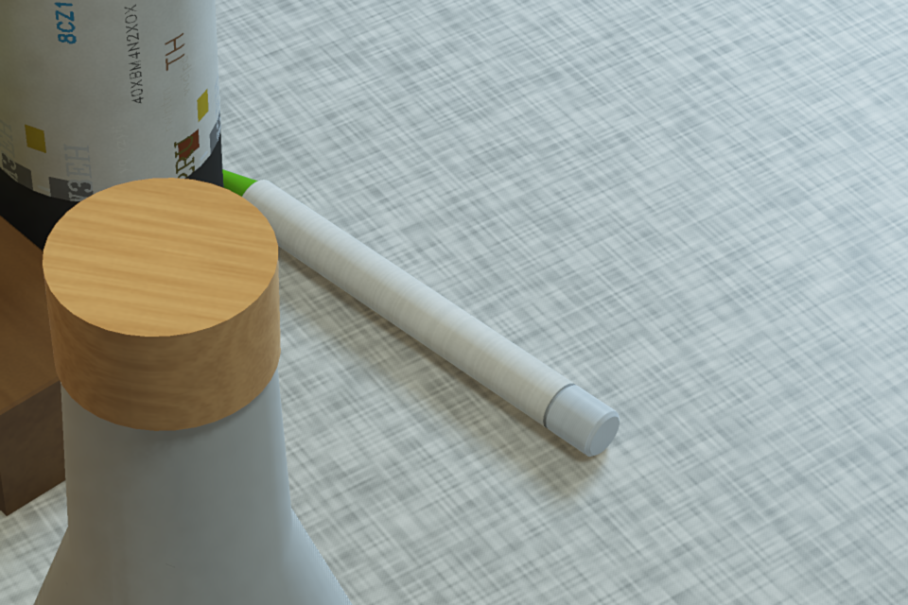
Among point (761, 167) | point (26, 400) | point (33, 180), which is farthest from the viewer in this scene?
point (761, 167)

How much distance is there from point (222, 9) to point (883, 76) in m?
0.20

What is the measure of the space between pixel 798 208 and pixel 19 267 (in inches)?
8.56

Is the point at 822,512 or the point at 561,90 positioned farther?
the point at 561,90

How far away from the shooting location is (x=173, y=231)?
12.27 inches

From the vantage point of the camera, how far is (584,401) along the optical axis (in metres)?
0.59

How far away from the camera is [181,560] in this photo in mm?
327

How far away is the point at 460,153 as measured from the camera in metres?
0.68

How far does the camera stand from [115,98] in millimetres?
581

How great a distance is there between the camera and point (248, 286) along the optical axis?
0.999 ft

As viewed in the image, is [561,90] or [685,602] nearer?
[685,602]

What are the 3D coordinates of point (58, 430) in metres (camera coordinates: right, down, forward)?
(-0.094, 0.031, 0.575)

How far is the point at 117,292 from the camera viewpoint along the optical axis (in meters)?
0.30

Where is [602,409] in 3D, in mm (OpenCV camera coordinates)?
(36, 26, 593)

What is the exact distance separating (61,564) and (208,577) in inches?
1.10

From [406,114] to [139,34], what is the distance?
5.42 inches

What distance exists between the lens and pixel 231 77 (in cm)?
70.4

